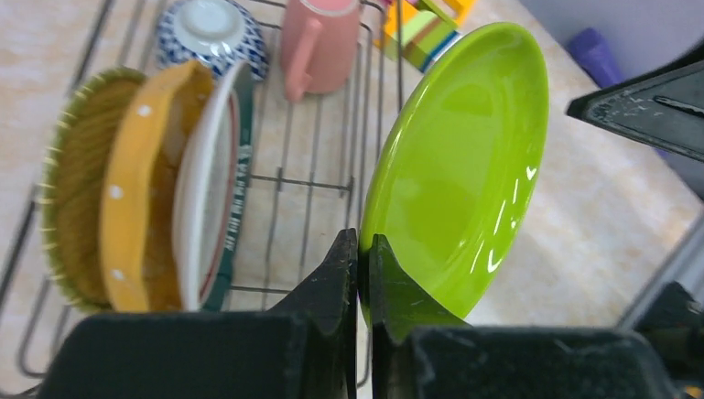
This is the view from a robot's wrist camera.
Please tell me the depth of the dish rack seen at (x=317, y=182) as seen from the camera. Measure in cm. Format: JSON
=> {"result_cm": 43.2}
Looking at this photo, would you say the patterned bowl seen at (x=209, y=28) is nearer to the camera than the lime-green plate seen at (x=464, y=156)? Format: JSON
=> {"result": false}
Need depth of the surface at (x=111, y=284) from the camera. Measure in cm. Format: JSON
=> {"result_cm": 21.7}
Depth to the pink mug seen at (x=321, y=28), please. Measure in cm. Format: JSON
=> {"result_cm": 35.6}
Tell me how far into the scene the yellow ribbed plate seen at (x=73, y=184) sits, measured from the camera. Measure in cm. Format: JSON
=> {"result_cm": 21.9}
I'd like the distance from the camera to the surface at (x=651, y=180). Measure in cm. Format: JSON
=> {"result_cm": 54.6}
